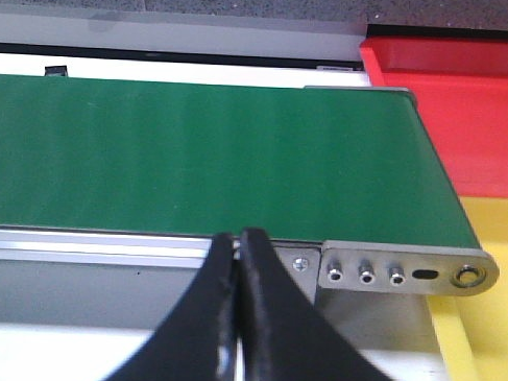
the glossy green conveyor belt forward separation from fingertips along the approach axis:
6.6 in
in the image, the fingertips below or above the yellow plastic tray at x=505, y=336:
Above
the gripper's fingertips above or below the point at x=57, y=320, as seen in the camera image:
Above
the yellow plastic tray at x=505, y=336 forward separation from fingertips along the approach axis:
4.9 in
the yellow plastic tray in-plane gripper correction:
Right by 5.5 in, then down by 5.1 in
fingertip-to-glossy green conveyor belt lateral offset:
Right by 1.4 in
